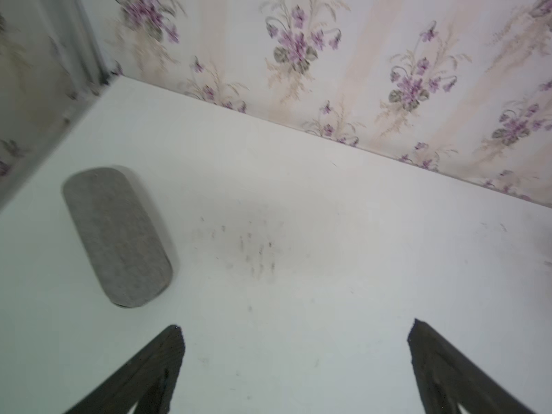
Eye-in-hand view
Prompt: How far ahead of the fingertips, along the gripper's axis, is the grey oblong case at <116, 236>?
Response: 0.145 m or so.

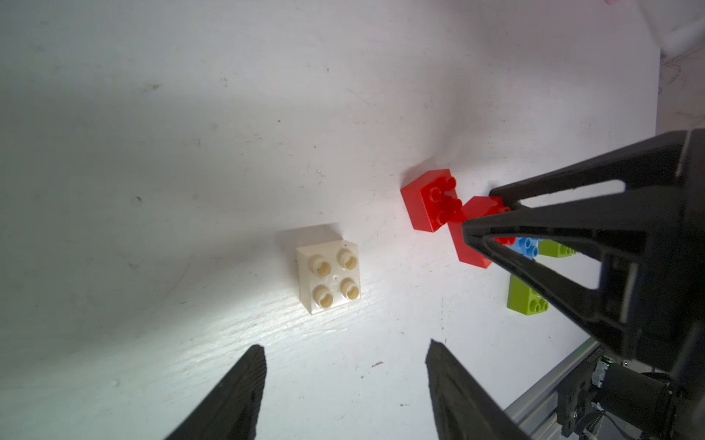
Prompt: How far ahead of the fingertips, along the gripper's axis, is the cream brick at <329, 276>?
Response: 0.042 m or so.

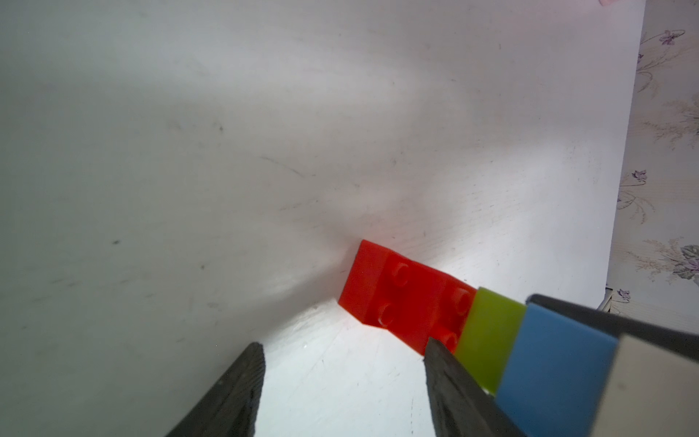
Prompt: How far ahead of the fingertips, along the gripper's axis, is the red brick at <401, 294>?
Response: 0.016 m or so.

